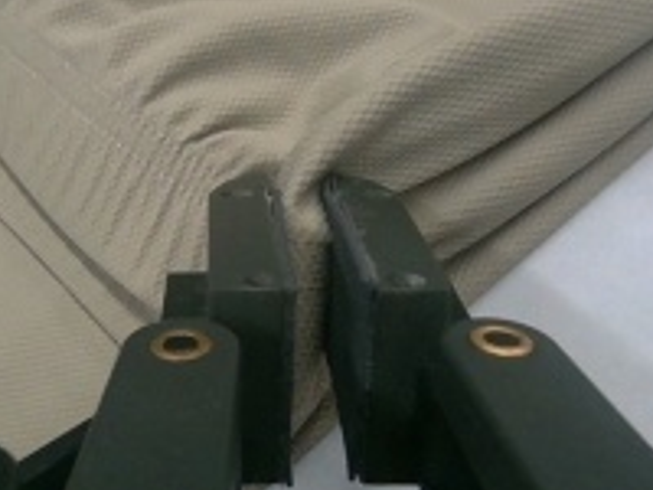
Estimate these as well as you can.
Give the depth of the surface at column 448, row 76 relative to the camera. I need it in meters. 0.106 m
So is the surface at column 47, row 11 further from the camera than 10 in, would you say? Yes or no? no
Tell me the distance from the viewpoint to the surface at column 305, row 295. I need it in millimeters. 97 mm
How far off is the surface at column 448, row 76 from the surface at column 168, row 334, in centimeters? 5.9 cm
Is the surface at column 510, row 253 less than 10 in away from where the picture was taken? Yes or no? yes
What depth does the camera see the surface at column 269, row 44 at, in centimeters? 12.5 cm
